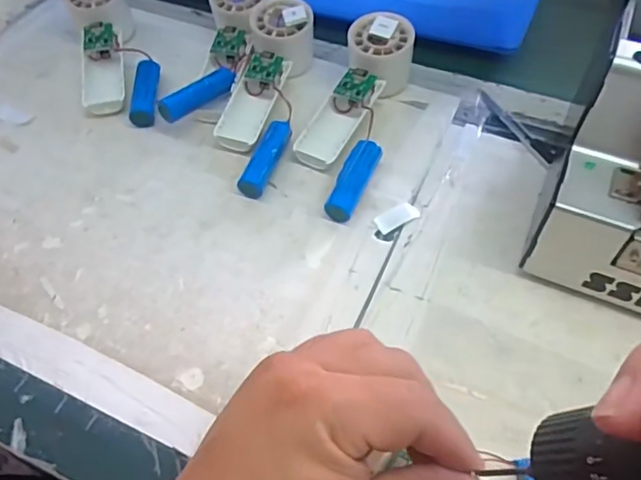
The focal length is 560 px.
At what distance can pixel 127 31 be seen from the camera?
0.539 m

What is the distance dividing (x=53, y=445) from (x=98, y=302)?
0.317 ft

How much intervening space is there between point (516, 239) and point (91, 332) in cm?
31.0

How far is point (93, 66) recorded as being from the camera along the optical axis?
0.516 m

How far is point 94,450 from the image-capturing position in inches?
13.23

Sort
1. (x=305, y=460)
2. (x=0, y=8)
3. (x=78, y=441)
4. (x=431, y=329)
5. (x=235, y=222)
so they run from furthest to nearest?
(x=0, y=8) → (x=235, y=222) → (x=431, y=329) → (x=78, y=441) → (x=305, y=460)

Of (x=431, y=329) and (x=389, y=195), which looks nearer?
(x=431, y=329)

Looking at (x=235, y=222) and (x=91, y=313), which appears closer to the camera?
(x=91, y=313)

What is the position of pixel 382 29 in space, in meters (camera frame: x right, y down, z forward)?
(0.054, -0.182, 0.479)

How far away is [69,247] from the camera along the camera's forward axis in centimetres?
41.9

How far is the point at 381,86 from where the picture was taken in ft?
1.585

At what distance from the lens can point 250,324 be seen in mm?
383

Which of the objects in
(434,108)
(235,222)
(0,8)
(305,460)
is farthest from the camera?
(0,8)

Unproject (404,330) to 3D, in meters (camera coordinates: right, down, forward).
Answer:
(0.057, 0.061, 0.377)

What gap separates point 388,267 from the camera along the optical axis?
408 millimetres

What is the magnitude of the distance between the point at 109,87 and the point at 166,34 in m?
0.097

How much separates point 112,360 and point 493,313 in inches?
10.16

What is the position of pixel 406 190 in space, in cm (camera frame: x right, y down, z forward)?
(6.9, -4.0, 44.7)

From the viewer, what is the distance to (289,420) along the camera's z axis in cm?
19.1

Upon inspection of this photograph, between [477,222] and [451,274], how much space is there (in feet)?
0.172

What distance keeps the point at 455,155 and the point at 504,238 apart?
9.0 centimetres

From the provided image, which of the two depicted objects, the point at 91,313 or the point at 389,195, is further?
the point at 389,195

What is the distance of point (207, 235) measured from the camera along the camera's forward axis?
16.71 inches
